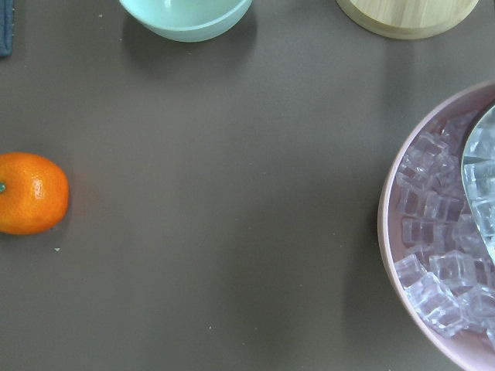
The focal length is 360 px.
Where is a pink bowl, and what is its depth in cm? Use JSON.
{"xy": [469, 349], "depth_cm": 25.0}
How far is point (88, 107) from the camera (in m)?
0.358
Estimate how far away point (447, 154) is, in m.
0.268
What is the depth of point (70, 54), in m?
0.368
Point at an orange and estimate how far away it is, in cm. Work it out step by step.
Location: (33, 183)
Edge pixels: (34, 154), (34, 233)
Size in pixels = 233 − 154 = 79 px
Real size ≈ 6.9 cm
Depth = focal length × real size / size in pixels = 360 × 6.9 / 79 = 31.4 cm
